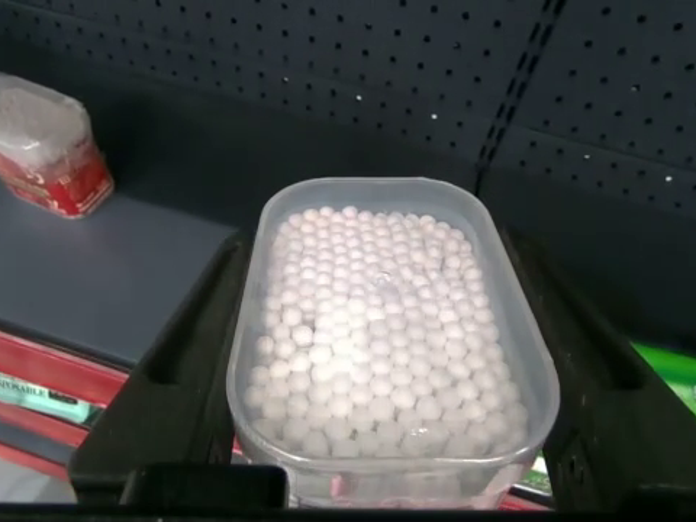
- pixel (456, 105) compared to pixel (7, 444), nearer: pixel (456, 105)
- camera-to-pixel (205, 215) distance: 40.5 centimetres
- camera-to-pixel (64, 63) distance: 51.0 centimetres
- camera depth of pixel (131, 305): 35.0 centimetres
